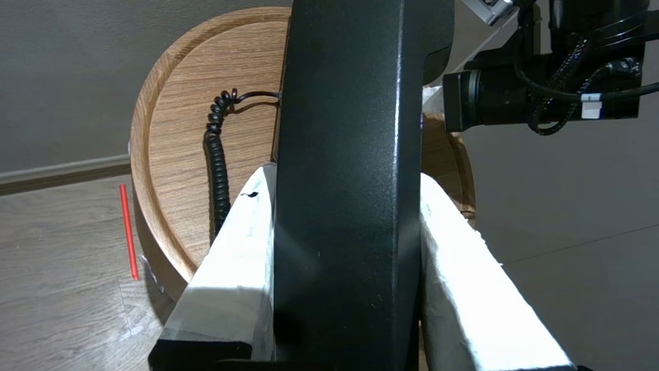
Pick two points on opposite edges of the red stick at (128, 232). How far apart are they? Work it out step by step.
True span ≈ 24.7 cm
Edges: (122, 184), (135, 280)
Span in the image = √((135 − 122)² + (280 − 184)²) = 97 px
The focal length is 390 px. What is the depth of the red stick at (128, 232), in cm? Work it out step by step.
Distance from the camera = focal length × true span ÷ span in the image = 390 × 24.7 ÷ 97 = 99.3 cm
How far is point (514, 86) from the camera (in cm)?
33.4
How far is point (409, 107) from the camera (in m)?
0.097
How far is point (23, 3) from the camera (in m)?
0.478
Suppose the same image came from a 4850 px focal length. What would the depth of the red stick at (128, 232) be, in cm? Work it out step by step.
Distance from the camera = focal length × true span ÷ span in the image = 4850 × 24.7 ÷ 97 = 1235.0 cm
